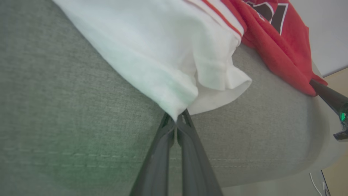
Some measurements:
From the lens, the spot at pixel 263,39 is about 143 mm away.
